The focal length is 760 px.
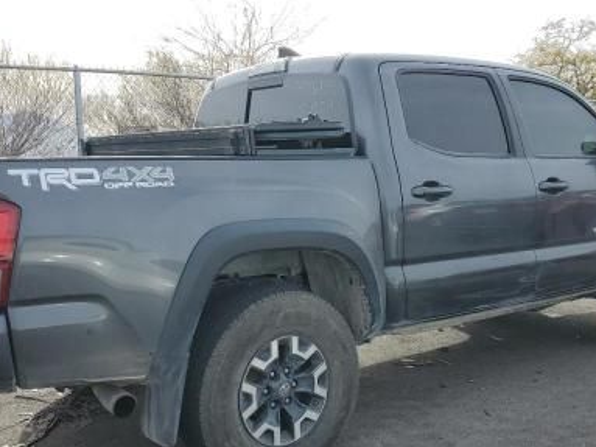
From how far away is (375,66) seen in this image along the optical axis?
3828 mm

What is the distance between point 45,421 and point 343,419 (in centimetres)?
169

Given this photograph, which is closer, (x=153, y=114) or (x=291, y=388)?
(x=291, y=388)

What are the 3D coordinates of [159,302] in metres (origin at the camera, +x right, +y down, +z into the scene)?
(-0.53, 0.31, 2.92)

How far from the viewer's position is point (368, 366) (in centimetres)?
506

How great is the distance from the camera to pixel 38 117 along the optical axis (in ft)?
27.9

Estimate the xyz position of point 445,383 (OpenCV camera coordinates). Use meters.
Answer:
(0.92, 0.99, 4.65)

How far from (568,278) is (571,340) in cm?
126

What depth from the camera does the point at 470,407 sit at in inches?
166

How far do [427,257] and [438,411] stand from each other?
0.94 meters

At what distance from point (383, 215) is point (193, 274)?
1.07 m

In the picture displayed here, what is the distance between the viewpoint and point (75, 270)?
2.75m

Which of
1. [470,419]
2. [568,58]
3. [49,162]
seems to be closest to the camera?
[49,162]

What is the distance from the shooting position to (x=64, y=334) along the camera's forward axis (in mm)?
2750

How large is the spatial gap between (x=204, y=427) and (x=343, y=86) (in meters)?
1.78

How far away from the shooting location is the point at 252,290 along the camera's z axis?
3254mm

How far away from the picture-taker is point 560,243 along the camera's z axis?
449cm

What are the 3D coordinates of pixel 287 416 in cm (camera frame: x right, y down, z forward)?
(-5, 85, 329)

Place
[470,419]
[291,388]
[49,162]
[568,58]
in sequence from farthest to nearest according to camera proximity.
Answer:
[568,58] → [470,419] → [291,388] → [49,162]

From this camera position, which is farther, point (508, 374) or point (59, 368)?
point (508, 374)

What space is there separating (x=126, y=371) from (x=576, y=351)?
357cm

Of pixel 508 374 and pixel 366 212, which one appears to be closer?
pixel 366 212

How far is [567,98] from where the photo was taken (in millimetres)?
4770
